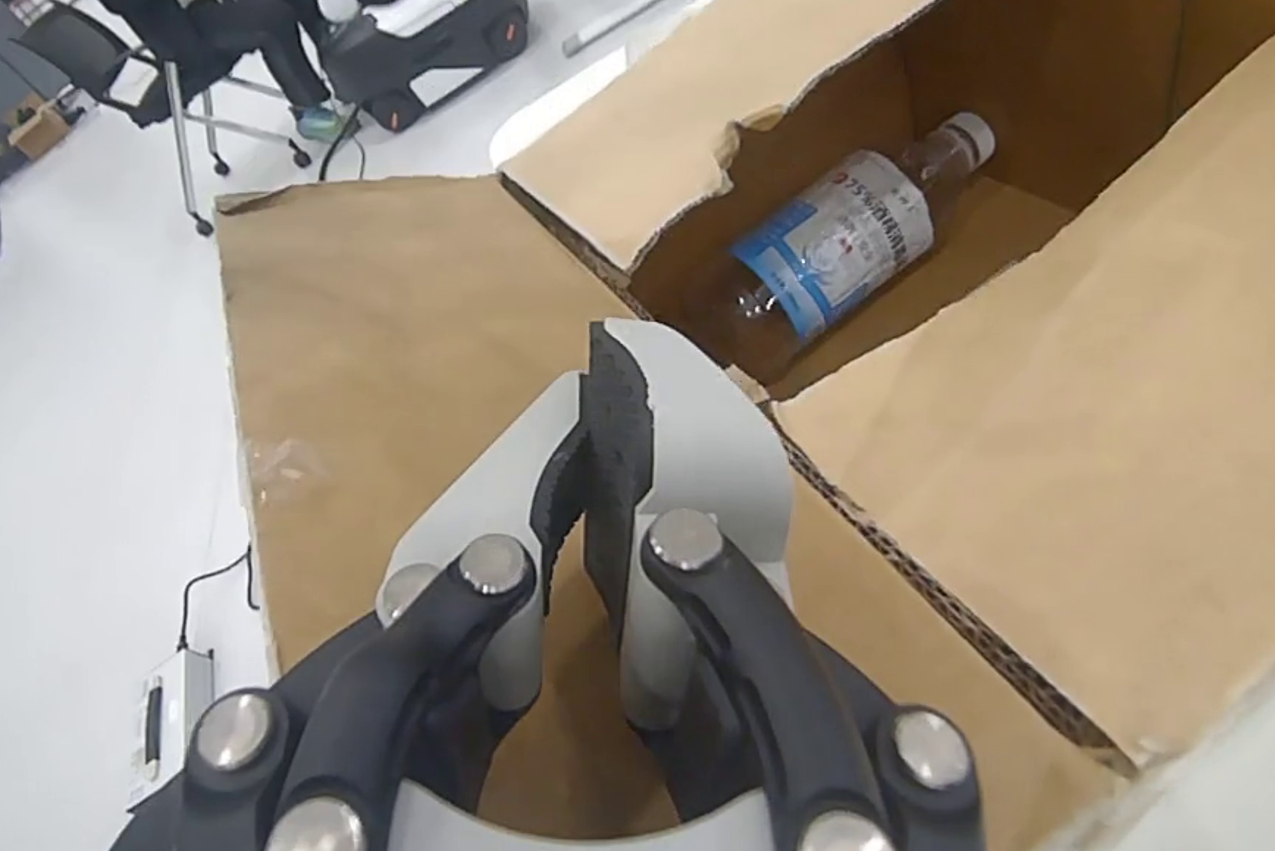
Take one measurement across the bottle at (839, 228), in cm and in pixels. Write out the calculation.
Physical size ≈ 6.4 cm
Edges: (807, 189), (884, 284)
Size in pixels = sqrt((884 - 807)^2 + (284 - 189)^2) = 122 px
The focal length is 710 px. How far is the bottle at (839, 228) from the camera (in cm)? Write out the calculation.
Distance = focal length * physical size / size in pixels = 710 * 6.4 / 122 = 37.2 cm
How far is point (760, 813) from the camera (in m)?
0.062
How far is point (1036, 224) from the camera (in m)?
0.355
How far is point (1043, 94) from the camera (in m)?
0.323
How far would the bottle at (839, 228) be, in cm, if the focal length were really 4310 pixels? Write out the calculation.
Distance = focal length * physical size / size in pixels = 4310 * 6.4 / 122 = 226.1 cm
